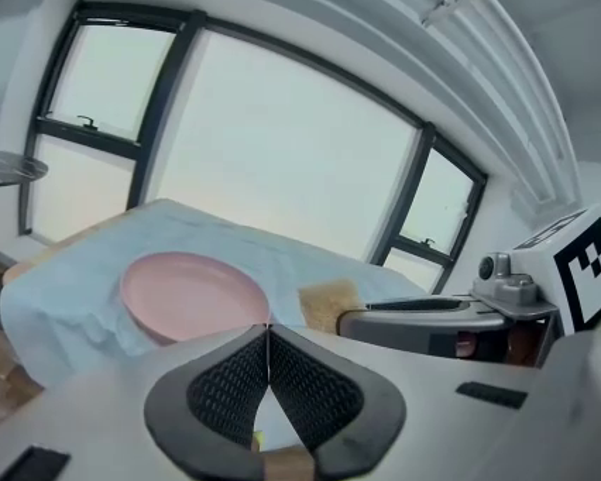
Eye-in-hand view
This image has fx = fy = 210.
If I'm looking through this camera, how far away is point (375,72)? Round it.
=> Depth: 1.01 m.
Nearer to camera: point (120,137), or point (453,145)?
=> Closer: point (120,137)
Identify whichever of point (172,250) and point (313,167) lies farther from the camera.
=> point (313,167)
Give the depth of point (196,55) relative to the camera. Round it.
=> About 0.87 m.
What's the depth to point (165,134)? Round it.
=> Depth: 0.98 m.
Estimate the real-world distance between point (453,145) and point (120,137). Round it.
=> 2.37 m
